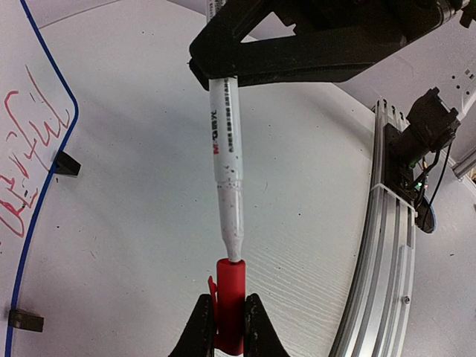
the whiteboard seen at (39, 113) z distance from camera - 0.188 metres
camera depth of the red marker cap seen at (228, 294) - 0.082 metres
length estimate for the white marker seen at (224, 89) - 0.062 metres
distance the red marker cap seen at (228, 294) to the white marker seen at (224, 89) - 0.071 metres
